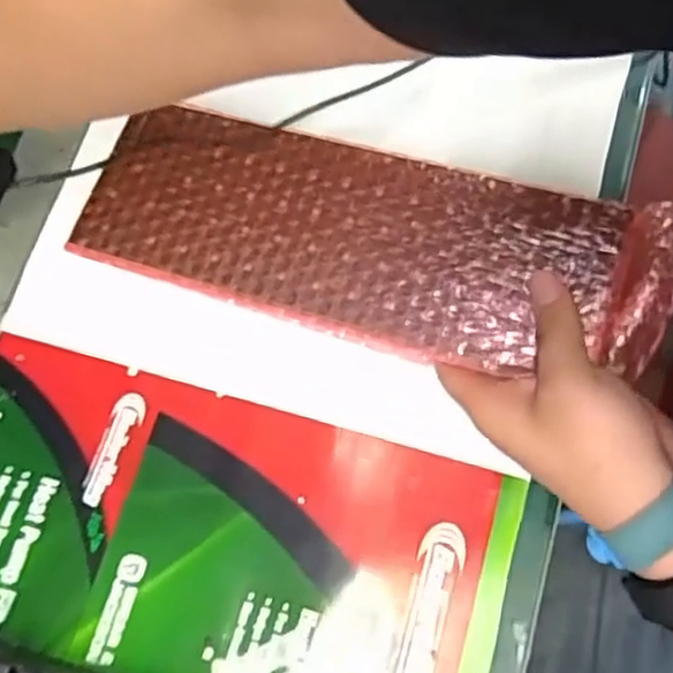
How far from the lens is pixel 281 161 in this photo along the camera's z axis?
413 millimetres

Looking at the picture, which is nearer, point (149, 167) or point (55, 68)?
point (55, 68)

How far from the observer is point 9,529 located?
416 mm

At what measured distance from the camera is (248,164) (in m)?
0.416

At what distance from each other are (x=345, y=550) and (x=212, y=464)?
0.079 m

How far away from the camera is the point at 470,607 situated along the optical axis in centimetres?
37.9

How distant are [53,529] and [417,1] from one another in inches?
12.30

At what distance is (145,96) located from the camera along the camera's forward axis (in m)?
0.333

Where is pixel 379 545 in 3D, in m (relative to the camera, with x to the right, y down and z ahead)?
(0.022, 0.099, 0.391)

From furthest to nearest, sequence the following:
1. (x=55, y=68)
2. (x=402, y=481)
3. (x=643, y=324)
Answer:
(x=402, y=481) → (x=643, y=324) → (x=55, y=68)

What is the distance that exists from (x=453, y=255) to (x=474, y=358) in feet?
0.174

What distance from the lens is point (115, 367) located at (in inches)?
16.74

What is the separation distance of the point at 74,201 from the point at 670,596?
0.351 m

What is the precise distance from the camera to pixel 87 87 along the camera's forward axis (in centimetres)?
33.1

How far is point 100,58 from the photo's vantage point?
0.315m

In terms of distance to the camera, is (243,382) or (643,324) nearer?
(643,324)

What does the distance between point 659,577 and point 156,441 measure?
24.8 centimetres

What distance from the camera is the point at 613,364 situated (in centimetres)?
36.4

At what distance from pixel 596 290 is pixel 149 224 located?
0.233m

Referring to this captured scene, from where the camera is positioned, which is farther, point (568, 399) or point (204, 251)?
point (204, 251)

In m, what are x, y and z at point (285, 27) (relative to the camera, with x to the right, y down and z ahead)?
(-0.019, -0.115, 0.280)

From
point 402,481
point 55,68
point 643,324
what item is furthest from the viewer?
point 402,481

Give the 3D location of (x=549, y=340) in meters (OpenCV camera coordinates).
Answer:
(0.094, 0.001, 0.340)
